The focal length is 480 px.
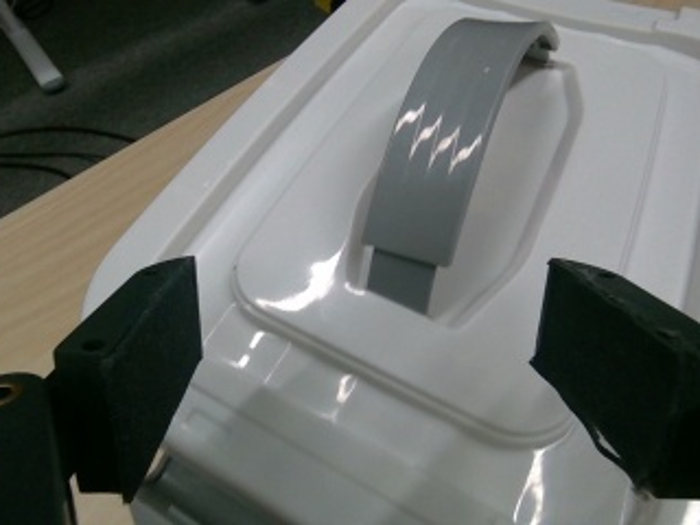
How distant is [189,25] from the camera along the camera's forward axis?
157.4 cm

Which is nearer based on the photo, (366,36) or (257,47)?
(366,36)

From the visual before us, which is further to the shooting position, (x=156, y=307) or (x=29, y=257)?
(x=29, y=257)

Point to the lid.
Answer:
[521,239]

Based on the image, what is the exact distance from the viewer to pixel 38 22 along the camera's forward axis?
160.0 cm

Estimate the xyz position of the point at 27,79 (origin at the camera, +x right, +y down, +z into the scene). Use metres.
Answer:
(-1.007, -0.571, 1.416)

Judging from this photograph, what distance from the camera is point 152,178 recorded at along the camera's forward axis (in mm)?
336

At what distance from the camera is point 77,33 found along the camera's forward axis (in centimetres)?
155.5

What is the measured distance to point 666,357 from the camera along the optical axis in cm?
7.2

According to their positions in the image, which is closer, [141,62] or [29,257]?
[29,257]

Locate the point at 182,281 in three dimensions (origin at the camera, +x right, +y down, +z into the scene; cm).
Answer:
(-3.1, 0.3, 8.7)

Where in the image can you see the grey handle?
(449, 154)

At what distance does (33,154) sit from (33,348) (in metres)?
1.235

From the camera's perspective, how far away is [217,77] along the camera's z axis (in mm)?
1410

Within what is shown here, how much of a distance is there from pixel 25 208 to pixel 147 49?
1.411m

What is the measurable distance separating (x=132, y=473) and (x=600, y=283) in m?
0.085

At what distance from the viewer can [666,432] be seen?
0.236 ft

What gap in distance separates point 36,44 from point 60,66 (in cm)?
10.9

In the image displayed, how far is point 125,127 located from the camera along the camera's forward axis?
1290 mm
